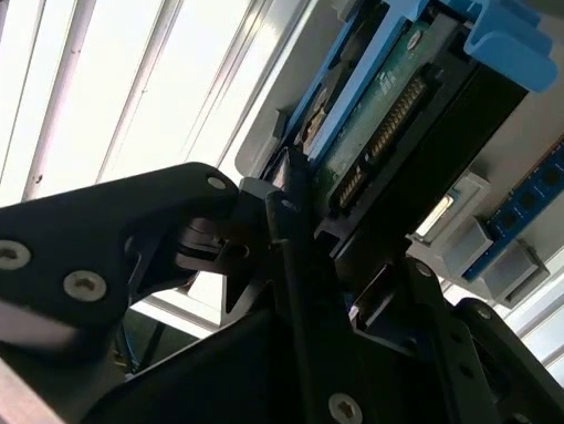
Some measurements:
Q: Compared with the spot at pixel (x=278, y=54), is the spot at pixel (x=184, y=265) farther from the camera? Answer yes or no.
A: no
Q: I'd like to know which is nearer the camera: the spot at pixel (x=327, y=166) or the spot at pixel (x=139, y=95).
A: The spot at pixel (x=327, y=166), it seems.
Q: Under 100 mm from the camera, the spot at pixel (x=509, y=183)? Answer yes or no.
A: no
